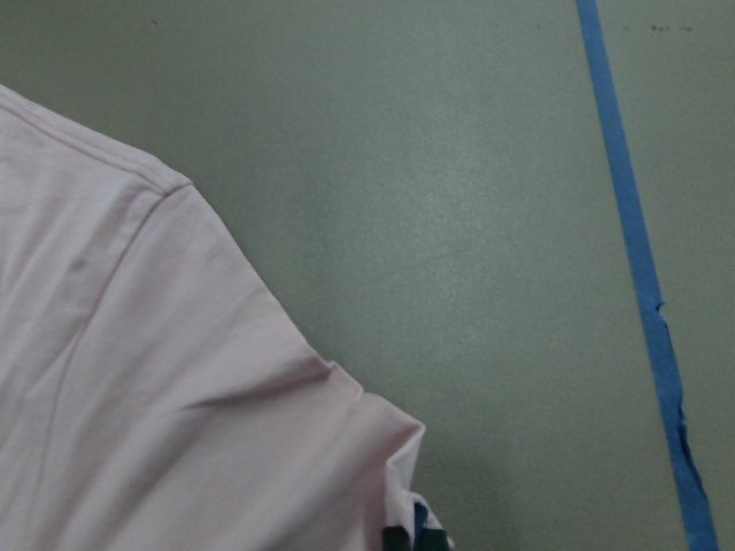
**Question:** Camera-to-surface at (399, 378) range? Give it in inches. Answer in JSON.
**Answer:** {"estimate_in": 7.9}

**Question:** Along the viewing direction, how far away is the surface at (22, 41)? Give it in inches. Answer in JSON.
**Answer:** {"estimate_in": 10.3}

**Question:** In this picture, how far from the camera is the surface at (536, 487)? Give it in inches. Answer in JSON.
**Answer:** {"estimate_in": 7.4}

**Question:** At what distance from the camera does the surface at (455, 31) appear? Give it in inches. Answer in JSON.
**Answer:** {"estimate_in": 10.7}

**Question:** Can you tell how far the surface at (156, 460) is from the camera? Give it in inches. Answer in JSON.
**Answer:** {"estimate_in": 7.4}

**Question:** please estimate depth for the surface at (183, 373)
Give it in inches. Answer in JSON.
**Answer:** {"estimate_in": 7.8}

